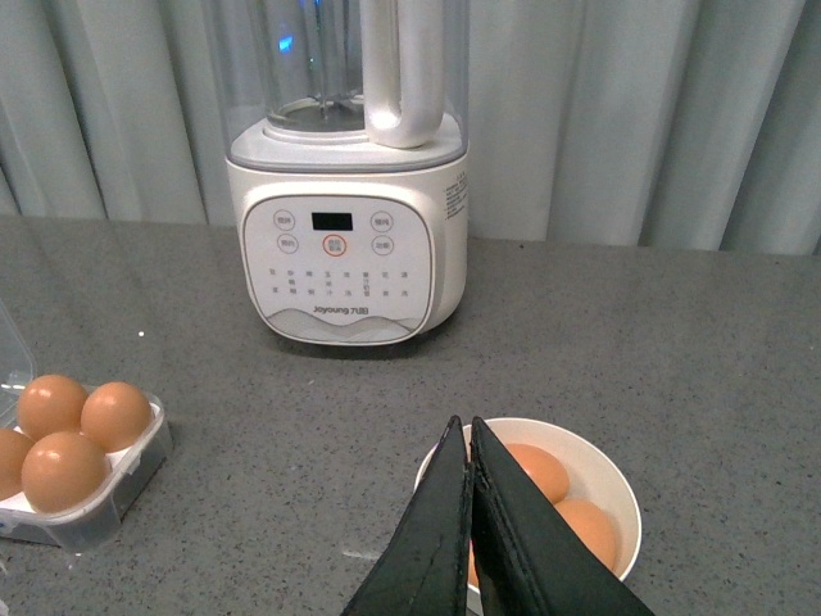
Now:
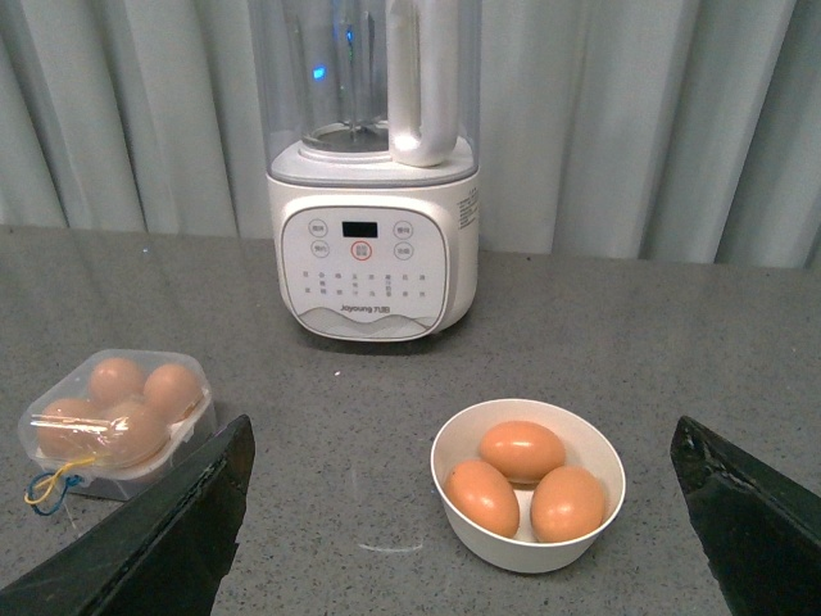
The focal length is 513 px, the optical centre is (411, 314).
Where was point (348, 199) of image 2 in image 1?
[318, 187]
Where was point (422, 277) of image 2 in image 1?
[404, 275]
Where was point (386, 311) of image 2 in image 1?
[365, 312]
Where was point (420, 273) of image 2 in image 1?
[401, 270]
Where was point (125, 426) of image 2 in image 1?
[54, 465]
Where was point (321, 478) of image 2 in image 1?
[290, 510]
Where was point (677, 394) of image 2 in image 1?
[689, 402]
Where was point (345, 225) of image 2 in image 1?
[316, 216]
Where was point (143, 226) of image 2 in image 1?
[102, 212]
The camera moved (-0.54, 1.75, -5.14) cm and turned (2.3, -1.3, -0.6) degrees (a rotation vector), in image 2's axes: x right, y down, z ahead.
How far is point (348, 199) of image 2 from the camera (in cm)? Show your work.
Same point in image 1: (318, 187)
Lens distortion: small
Corrected for the turn = (318, 187) rotated by (-2.3, 1.3, 0.6) degrees = (332, 208)
Parallax in x = 332 - 348 = -16 px
Pixels from centre = 332 - 411 = -79 px
Depth = (focal length * move right - pixels from centre * move ahead) / parallax = (513 * (-0.54) - (-79) * (-5.14)) / (-16) = (-277.02 - 406.06) / (-16) = -683.08 / (-16) = 42.7 cm
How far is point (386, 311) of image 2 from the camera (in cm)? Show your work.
Same point in image 1: (365, 312)
Lens distortion: small
Corrected for the turn = (365, 312) rotated by (-2.3, 1.3, 0.6) degrees = (377, 332)
Parallax in y = 332 - 311 = 21 px
Pixels from centre = 332 - 314 = 18 px
Depth = (focal length * move down - pixels from centre * move ahead) / parallax = (513 * 1.75 - 18 * (-5.14)) / 21 = (897.75 - (-92.52)) / 21 = 990.27 / 21 = 47.2 cm
